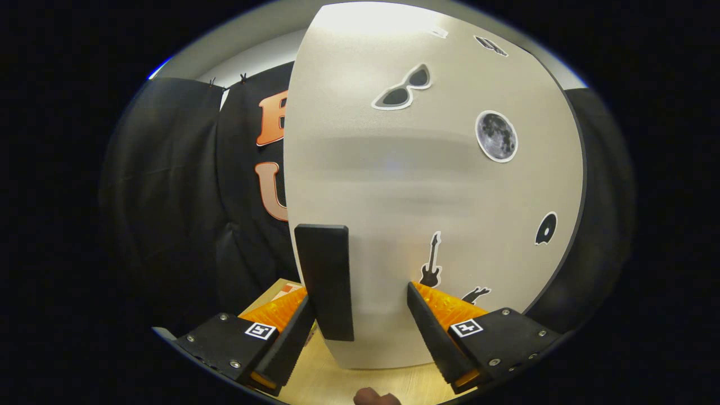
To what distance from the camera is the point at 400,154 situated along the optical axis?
11.8cm

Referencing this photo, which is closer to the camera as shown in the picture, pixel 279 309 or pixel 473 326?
pixel 473 326

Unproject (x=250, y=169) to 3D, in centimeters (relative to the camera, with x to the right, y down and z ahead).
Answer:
(-51.1, -20.9, 68.9)

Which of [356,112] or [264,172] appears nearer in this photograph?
[356,112]

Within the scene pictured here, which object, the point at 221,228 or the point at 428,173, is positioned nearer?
the point at 428,173

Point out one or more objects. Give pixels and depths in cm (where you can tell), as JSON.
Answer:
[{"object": "cabinet door", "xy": [439, 185], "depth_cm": 12.2}, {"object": "handle", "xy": [325, 281]}]

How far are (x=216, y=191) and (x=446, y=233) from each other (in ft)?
3.128

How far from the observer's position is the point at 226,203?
0.702 meters

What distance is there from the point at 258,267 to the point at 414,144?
96.4cm

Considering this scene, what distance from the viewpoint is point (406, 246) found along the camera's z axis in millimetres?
132

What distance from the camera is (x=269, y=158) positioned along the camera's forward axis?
655 mm

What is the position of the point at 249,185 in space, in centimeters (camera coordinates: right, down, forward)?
(-52.1, -12.4, 71.1)

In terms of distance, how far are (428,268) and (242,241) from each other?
0.894 meters

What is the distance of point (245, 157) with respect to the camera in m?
0.679

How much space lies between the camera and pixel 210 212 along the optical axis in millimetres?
641

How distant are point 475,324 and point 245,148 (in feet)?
3.083

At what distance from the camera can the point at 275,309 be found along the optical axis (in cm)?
9.3

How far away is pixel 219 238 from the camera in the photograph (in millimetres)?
664
